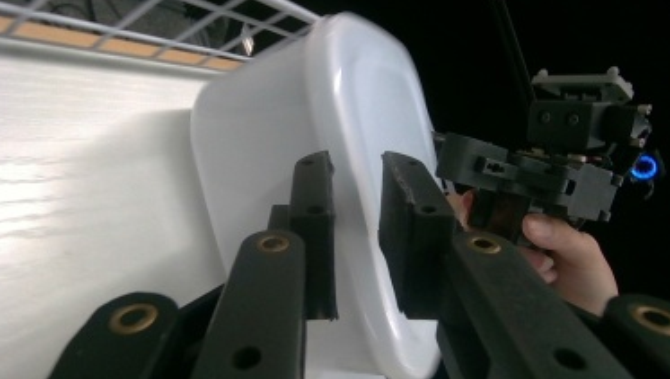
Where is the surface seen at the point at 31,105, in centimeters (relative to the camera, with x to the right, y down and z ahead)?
(-22.7, -6.3, 28.7)

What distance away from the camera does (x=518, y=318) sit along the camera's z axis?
0.177 ft

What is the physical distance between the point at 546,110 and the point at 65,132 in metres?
0.359

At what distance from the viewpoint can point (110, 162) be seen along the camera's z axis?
32.4 cm

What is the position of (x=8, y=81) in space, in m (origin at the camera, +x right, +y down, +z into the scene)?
(-0.238, -0.078, 0.280)

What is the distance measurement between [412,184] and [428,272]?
2.1cm

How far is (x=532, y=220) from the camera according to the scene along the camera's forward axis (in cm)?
25.6

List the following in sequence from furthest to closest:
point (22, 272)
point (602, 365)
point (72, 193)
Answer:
point (72, 193), point (22, 272), point (602, 365)

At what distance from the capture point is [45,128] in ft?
0.953

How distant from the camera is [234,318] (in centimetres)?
5.5

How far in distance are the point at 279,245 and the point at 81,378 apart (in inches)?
1.45

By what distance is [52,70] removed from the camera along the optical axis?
311 millimetres

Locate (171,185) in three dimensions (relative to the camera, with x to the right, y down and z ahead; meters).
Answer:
(-0.156, -0.003, 0.370)

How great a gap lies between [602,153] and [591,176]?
4.7 centimetres

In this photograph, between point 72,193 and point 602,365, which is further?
point 72,193

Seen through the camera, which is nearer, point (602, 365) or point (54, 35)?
point (602, 365)

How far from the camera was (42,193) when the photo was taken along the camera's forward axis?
0.272 metres

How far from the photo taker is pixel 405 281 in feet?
0.274

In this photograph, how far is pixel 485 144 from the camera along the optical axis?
19.6 cm

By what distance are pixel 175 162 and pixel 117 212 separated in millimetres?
84

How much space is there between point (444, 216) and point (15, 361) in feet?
0.921

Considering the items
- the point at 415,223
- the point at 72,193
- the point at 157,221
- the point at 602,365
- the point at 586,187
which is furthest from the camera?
the point at 157,221

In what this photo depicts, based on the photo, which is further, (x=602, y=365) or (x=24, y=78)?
(x=24, y=78)
